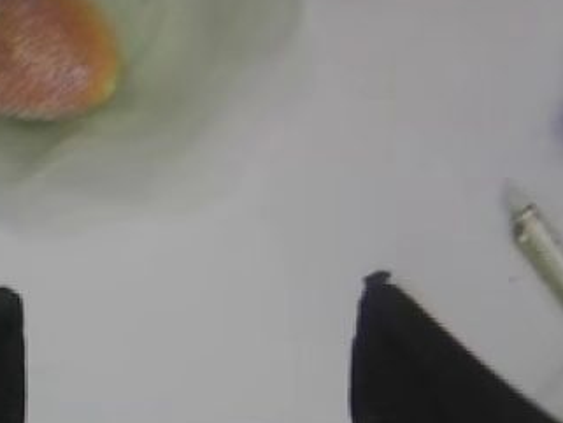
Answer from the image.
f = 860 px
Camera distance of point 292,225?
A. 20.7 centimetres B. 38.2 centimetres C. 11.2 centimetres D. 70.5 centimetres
B. 38.2 centimetres
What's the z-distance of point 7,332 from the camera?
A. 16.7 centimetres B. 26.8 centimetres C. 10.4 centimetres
C. 10.4 centimetres
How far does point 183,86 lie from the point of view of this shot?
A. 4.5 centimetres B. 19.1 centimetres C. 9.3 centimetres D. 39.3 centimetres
D. 39.3 centimetres
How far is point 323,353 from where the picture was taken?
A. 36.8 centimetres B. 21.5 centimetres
A. 36.8 centimetres
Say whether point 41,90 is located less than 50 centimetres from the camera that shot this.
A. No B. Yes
B. Yes
